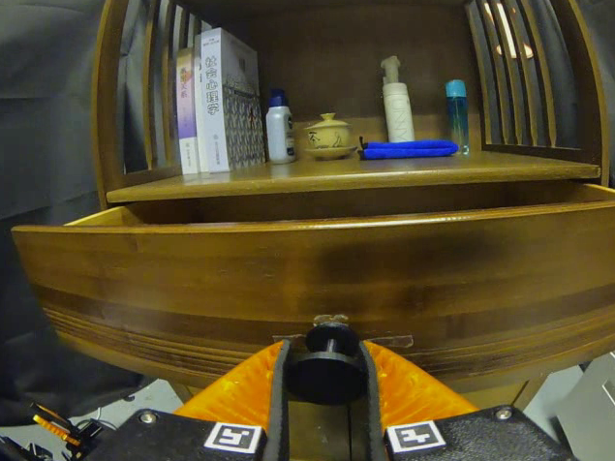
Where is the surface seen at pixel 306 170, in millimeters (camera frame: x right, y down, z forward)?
(-1, -72, 328)

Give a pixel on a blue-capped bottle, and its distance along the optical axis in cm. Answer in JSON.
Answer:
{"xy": [457, 114], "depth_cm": 44.2}

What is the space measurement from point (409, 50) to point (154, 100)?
1.535 ft

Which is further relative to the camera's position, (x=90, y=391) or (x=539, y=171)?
(x=90, y=391)

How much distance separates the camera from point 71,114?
0.704 m

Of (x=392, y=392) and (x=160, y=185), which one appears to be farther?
(x=160, y=185)

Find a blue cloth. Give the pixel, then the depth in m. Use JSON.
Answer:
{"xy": [409, 149], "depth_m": 0.407}

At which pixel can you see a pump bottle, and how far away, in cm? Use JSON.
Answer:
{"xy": [396, 99], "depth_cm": 46.3}

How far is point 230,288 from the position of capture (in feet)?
0.524

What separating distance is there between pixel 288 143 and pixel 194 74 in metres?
0.201

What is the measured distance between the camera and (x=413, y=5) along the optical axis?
0.452 metres

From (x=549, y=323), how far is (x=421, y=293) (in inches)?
3.58

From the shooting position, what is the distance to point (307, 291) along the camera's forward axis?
15.2cm

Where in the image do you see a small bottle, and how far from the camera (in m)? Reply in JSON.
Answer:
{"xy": [279, 127], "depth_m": 0.463}

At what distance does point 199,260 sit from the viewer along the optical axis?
0.159 meters

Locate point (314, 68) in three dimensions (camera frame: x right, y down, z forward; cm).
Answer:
(0.9, -35.8, 53.8)

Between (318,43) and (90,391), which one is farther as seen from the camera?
(90,391)

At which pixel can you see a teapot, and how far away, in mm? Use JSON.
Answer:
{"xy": [328, 136], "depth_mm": 461}

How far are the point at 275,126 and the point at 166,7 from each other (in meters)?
0.321

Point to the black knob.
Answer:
(326,371)

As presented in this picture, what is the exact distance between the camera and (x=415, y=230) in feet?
0.443

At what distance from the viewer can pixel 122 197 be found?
306mm

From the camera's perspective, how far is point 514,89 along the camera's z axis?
34.7 centimetres
